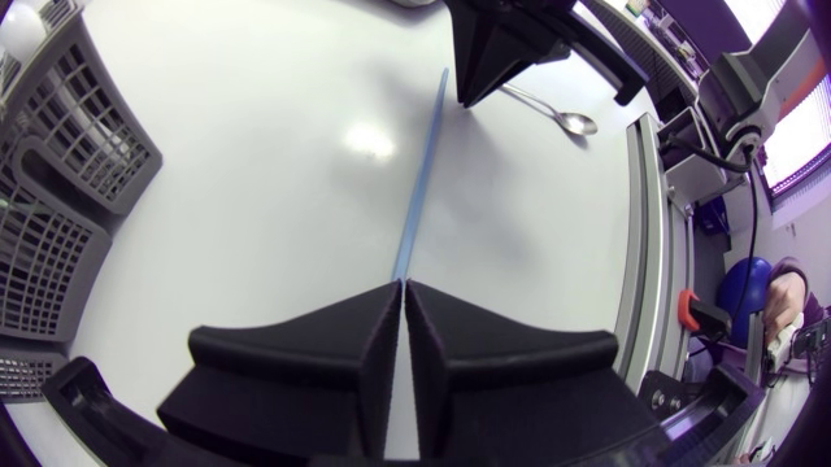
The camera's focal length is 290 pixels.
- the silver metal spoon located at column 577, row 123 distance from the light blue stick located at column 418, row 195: 175 mm.
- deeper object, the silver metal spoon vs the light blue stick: The silver metal spoon.
